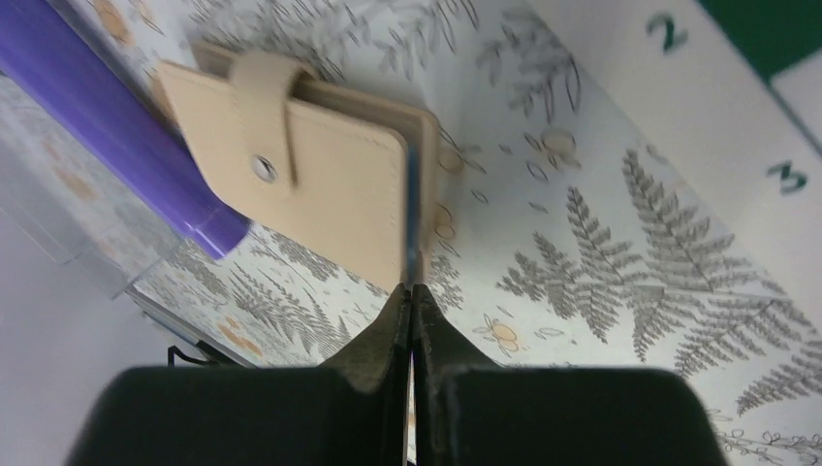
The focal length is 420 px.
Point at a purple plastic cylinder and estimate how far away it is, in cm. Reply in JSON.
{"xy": [98, 117], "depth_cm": 18.7}
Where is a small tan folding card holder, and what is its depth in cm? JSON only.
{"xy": [320, 185], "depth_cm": 13.6}
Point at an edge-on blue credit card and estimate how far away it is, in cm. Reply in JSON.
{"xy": [411, 218], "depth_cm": 13.2}
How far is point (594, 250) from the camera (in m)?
0.118
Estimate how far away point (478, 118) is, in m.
0.111
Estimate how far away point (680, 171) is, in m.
0.091
